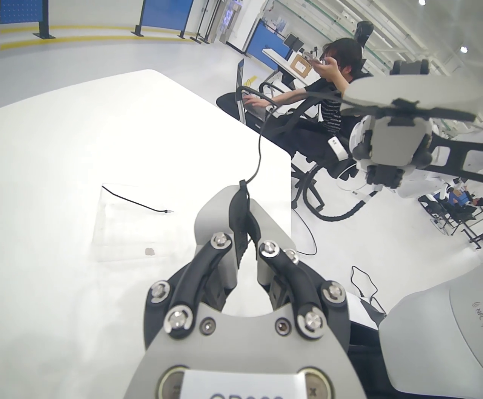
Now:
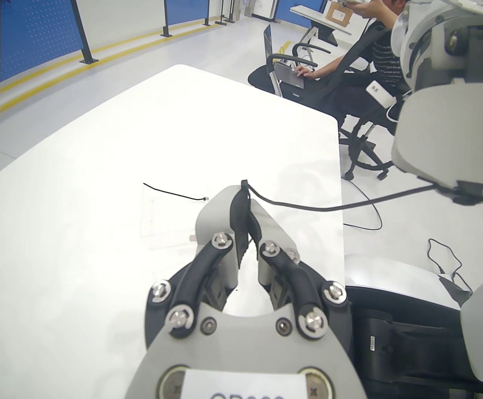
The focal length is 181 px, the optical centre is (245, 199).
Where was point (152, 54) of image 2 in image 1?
[117, 48]
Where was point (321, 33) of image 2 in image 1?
[284, 78]
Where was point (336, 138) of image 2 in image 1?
[289, 171]
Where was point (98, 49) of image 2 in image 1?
[57, 26]
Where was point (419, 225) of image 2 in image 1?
[345, 253]
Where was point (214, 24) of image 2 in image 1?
[189, 39]
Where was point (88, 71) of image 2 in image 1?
[41, 46]
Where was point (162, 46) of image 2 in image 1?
[131, 43]
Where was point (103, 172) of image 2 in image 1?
[49, 165]
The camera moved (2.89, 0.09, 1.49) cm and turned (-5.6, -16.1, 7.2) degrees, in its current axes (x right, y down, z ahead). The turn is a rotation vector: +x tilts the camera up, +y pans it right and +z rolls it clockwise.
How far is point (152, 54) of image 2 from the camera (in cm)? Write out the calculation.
Same point in image 1: (117, 48)
Lens distortion: too large to triangulate
Depth by eye ~ 209.5 cm
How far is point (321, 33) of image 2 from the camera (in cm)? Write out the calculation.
Same point in image 1: (284, 78)
Lens distortion: too large to triangulate
Depth by eye ~ 169.5 cm
